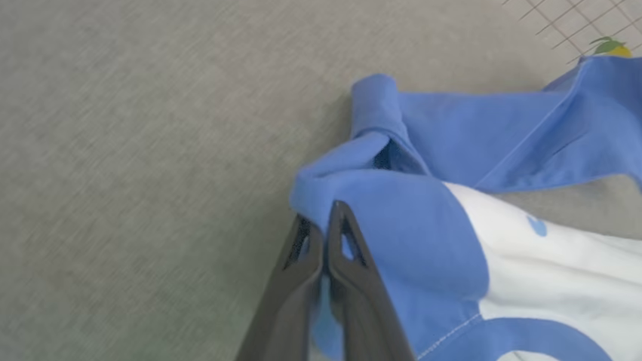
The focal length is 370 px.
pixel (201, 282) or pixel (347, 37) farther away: Pixel (347, 37)
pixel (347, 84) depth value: 21 centimeters
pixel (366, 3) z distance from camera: 24 centimeters
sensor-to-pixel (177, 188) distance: 16 centimeters
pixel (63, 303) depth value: 13 centimeters
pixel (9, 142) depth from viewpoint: 14 centimeters
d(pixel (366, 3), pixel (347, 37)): 4 centimeters
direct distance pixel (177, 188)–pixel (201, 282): 4 centimeters
